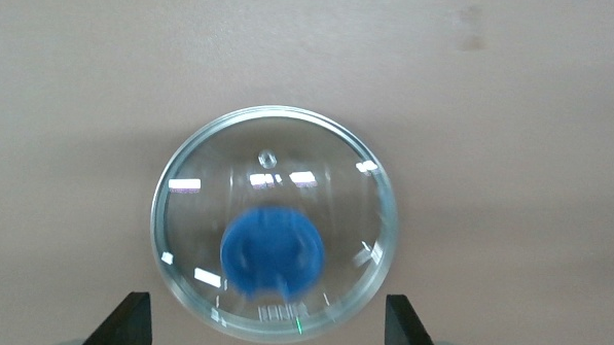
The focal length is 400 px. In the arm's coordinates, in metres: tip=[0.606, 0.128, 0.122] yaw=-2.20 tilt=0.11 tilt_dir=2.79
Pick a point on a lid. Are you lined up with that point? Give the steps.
Lid: at (273, 171)
Where the gripper would land: (274, 220)
Offset right in the image: about -0.002 m
Offset up in the image: about 0.025 m
Image right, in the arm's axes = (cos(yaw), sin(yaw)) = (cos(-2.20), sin(-2.20)) = (-0.589, -0.808)
Image up, in the arm's axes = (-sin(yaw), cos(yaw)) = (0.808, -0.589)
Move = offset right * image right + offset up * image up = -0.002 * (-0.589, -0.808) + 0.025 * (0.808, -0.589) = (0.021, -0.013) m
Goal = tip + move = (0.606, 0.128) + (0.021, -0.013) = (0.627, 0.115) m
Distance to move = sqrt(0.021^2 + (-0.013)^2) = 0.025 m
Lined up (within 0.02 m)? 0.025 >= 0.02, so no
